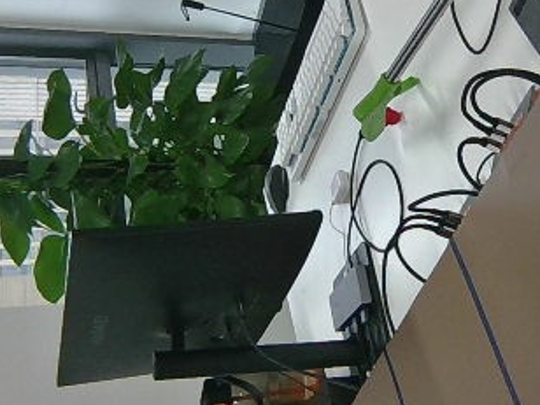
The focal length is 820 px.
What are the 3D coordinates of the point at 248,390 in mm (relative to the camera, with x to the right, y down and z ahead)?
(-35, 319, 1425)

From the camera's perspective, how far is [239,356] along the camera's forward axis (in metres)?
1.226

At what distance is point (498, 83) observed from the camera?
0.855 meters

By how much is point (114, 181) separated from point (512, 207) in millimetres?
2468

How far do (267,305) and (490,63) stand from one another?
0.518m

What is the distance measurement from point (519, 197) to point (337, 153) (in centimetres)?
67.0

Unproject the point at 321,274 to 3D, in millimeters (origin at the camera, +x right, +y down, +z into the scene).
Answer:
(94, 129, 1476)

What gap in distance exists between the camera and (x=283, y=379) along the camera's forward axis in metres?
1.430

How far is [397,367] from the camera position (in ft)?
3.314

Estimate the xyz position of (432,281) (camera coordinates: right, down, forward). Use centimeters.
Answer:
(18.2, 8.9, 91.2)

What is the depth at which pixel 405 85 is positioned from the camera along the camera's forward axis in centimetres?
107.7

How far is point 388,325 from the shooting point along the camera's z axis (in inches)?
46.45

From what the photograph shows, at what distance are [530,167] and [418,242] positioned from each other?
13.86 inches

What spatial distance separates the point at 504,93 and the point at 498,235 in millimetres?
170

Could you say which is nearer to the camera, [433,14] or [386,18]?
[433,14]

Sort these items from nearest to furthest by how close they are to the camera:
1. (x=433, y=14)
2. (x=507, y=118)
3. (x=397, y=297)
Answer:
(x=507, y=118)
(x=433, y=14)
(x=397, y=297)

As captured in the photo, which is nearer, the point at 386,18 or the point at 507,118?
the point at 507,118

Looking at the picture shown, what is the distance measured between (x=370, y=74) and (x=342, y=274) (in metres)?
0.328

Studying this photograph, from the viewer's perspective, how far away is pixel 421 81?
1077 mm

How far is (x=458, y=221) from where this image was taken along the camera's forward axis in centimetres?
91.0

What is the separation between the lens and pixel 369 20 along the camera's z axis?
1.238m

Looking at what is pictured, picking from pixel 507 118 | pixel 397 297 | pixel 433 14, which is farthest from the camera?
pixel 397 297

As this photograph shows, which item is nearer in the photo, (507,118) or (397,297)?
(507,118)
